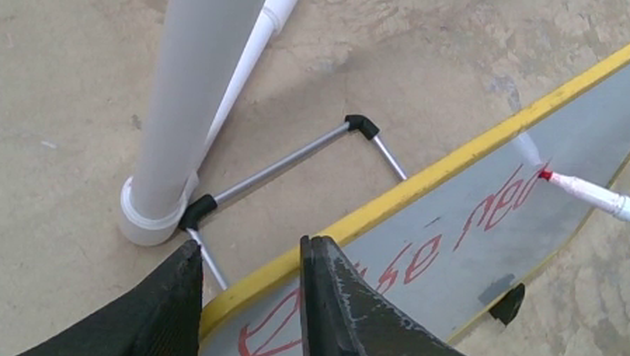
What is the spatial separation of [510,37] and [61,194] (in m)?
0.382

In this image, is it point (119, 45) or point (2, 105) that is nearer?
point (2, 105)

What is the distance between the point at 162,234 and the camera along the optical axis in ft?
1.043

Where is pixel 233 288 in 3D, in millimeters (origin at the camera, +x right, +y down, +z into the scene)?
(-20, 27, 149)

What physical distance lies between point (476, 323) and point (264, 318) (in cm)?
27.8

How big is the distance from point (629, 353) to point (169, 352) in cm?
44.7

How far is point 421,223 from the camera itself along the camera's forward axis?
194mm

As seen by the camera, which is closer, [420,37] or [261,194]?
[261,194]

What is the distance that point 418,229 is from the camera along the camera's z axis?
195mm

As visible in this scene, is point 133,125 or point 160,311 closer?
point 160,311

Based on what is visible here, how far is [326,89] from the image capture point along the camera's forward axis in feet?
1.409

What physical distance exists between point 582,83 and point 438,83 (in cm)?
26.0

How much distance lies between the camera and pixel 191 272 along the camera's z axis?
0.392 feet

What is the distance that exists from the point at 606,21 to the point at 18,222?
1.751 ft

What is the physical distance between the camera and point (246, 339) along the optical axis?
0.163m

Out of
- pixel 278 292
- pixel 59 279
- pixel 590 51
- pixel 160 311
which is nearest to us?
pixel 160 311

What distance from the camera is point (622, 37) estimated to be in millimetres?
573

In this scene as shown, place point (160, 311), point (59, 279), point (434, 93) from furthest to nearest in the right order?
point (434, 93), point (59, 279), point (160, 311)

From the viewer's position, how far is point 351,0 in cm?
46.6

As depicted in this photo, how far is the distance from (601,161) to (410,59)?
7.74 inches

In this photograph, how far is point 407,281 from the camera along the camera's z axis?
0.225 meters

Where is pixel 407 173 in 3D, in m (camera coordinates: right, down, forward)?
(0.065, -0.004, 0.430)

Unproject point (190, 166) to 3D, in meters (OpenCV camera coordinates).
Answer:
(-0.052, -0.005, 0.250)
